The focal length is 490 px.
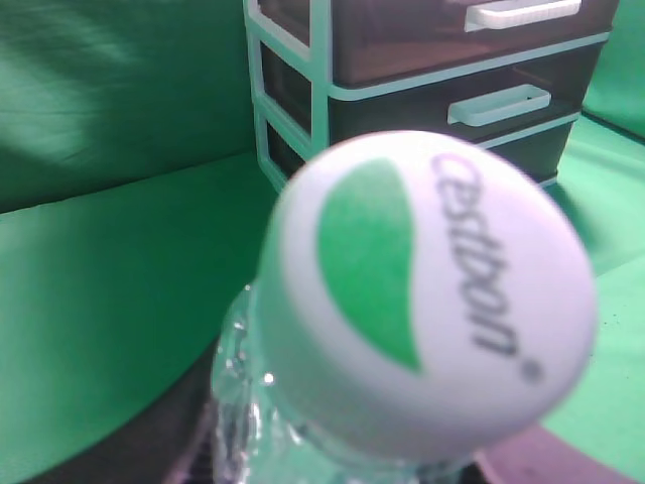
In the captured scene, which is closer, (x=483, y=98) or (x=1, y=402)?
(x=1, y=402)

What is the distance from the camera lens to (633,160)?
2.197ft

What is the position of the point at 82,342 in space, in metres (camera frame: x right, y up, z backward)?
(-0.217, -0.105, -0.451)

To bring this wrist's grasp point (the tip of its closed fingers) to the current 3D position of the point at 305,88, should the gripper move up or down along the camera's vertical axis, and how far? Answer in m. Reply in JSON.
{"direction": "up", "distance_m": 0.160}

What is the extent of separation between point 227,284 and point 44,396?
18.0 cm

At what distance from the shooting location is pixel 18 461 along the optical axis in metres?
0.37

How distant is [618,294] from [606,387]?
11.5 cm

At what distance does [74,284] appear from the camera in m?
0.51

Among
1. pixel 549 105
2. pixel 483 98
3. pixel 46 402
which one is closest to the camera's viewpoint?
pixel 46 402

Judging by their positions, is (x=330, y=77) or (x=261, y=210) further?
(x=261, y=210)

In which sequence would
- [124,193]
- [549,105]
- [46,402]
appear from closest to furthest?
1. [46,402]
2. [549,105]
3. [124,193]

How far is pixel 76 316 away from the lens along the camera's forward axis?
18.68 inches

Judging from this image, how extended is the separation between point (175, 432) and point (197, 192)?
581 millimetres

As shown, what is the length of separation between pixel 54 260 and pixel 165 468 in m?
0.54

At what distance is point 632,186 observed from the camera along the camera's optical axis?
0.62 meters

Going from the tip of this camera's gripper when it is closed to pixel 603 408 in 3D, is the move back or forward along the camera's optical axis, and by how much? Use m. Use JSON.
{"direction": "forward", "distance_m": 0.271}

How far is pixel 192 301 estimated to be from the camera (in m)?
0.49

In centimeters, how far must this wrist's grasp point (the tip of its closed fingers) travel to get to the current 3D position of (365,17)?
33.2

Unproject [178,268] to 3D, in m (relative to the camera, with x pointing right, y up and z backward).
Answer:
(-0.151, -0.045, -0.524)

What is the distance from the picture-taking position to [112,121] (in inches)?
22.45

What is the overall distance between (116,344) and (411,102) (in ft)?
1.13

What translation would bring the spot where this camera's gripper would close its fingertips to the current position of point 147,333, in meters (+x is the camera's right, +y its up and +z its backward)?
(-0.163, -0.067, -0.339)

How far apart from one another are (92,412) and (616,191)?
2.032ft

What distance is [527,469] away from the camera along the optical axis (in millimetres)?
64

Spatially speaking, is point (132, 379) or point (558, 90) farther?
point (558, 90)

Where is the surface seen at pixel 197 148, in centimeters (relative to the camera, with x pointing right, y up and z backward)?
(-16.2, 10.0, -64.3)

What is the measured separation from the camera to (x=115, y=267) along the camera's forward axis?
20.67 inches
